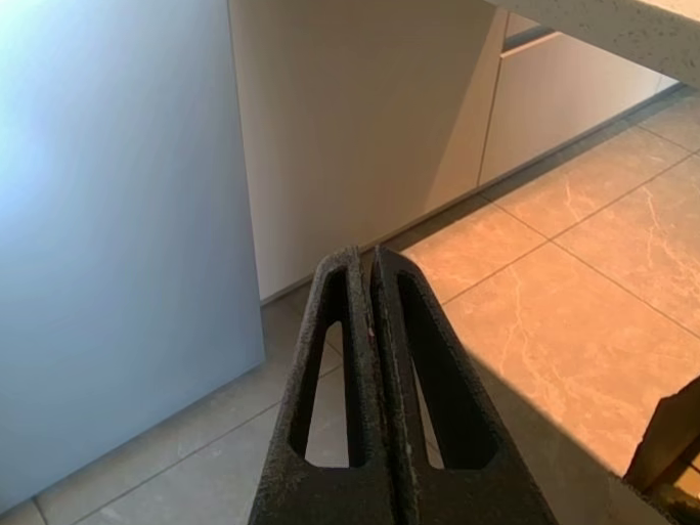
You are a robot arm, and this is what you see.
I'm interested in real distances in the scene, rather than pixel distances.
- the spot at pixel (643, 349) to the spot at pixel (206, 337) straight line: 32.9 in
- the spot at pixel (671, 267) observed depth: 58.2 in
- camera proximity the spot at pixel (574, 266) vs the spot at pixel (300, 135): the spot at pixel (300, 135)
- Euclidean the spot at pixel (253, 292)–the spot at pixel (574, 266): 29.3 in
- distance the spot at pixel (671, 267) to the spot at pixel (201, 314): 40.3 in
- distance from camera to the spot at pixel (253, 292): 44.1 in
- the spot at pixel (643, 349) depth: 51.8 in
